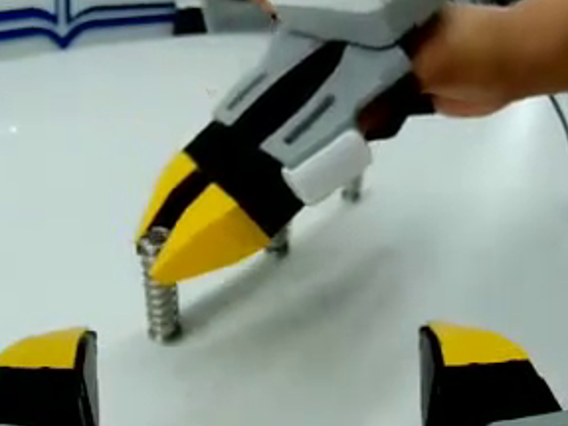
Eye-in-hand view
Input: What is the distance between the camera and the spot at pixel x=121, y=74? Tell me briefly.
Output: Looks like 0.713 m.
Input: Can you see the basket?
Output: no
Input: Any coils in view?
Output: yes
